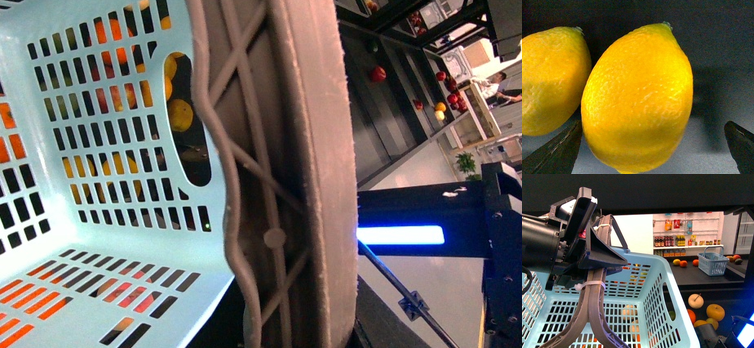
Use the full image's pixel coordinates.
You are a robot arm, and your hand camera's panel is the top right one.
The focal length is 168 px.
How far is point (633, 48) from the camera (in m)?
0.08
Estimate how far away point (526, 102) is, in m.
0.09
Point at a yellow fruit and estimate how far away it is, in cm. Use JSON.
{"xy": [544, 79], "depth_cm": 9.2}
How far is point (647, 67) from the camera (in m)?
0.08
